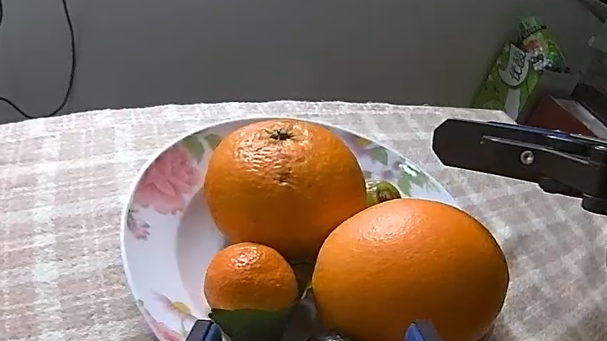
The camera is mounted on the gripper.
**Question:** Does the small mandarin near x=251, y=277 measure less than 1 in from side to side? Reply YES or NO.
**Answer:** NO

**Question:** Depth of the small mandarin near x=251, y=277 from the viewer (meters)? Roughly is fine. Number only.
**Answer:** 0.15

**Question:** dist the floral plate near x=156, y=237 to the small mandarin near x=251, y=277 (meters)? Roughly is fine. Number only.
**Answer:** 0.05

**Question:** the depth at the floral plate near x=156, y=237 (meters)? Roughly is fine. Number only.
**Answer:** 0.17

